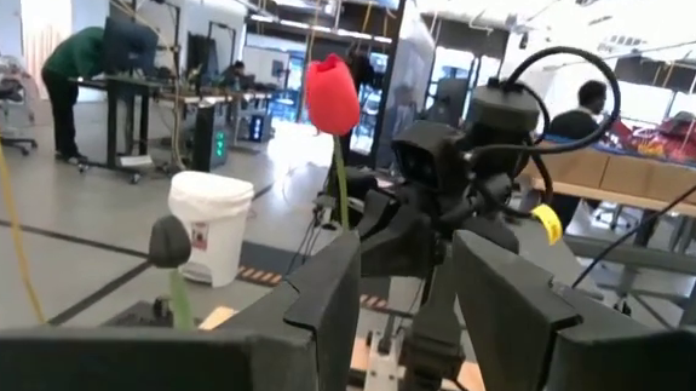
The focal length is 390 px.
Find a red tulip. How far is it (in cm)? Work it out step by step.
Pixel: (329, 87)
Edge pixels: (323, 60), (339, 135)
Span in the image = √((339 − 323)² + (135 − 60)²) = 77 px
True span ≈ 4.5 cm
Distance = focal length × true span / span in the image = 390 × 4.5 / 77 = 22.8 cm
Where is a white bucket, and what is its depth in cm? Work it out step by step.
Pixel: (212, 199)
Edge pixels: (193, 279), (215, 175)
Span in the image = √((215 − 193)² + (279 − 175)²) = 106 px
True span ≈ 61.8 cm
Distance = focal length × true span / span in the image = 390 × 61.8 / 106 = 227.4 cm
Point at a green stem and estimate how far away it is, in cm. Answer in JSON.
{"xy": [179, 299], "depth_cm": 32.7}
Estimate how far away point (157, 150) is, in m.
4.61
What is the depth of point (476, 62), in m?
4.83
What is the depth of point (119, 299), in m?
2.15
